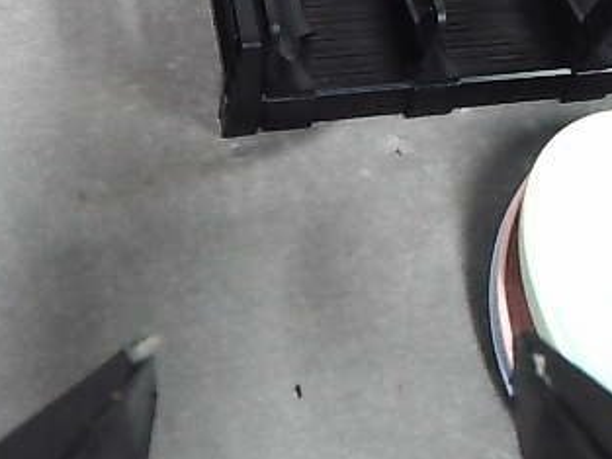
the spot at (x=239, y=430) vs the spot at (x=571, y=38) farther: spot at (x=571, y=38)
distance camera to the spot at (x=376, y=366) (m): 0.384
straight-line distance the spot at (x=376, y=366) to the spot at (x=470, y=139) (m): 0.122
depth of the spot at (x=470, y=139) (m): 0.428
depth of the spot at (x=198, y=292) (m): 0.381
